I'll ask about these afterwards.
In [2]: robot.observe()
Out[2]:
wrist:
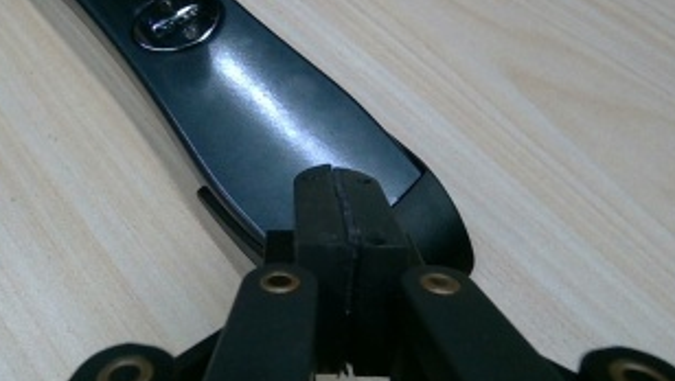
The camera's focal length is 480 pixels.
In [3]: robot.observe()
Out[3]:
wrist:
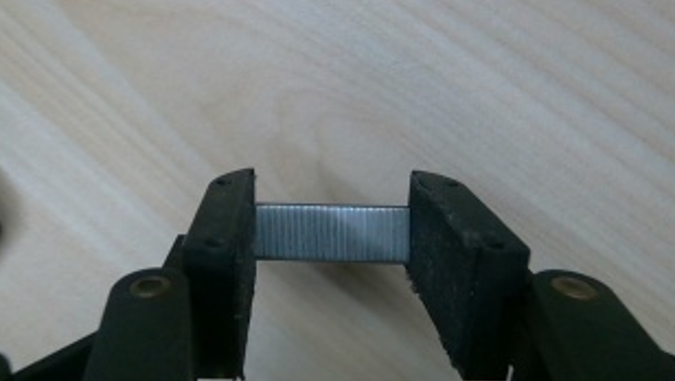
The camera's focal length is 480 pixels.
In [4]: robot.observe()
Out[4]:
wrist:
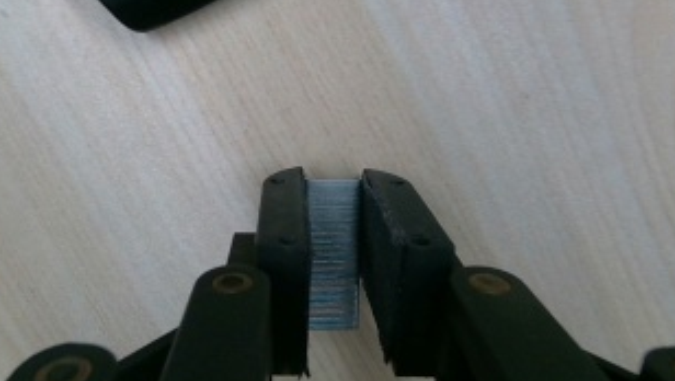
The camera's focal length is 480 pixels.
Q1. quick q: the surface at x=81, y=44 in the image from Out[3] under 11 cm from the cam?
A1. Nope.

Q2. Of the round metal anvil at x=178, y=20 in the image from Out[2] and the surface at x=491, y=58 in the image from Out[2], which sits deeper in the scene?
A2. It would be the surface at x=491, y=58 in the image from Out[2].

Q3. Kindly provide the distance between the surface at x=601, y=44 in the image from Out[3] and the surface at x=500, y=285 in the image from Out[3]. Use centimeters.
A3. Close to 9.9 cm.

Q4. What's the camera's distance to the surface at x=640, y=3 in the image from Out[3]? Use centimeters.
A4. That's 14.1 cm.

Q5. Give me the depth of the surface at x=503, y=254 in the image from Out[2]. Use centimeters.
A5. About 13.4 cm.

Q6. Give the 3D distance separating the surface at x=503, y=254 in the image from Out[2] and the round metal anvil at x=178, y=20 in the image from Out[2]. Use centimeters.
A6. 11.4 cm

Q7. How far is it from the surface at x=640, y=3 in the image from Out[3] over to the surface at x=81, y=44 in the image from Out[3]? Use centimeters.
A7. Looks like 16.2 cm.

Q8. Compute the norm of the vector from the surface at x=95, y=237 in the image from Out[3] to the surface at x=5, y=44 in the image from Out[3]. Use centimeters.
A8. My estimate is 6.6 cm.

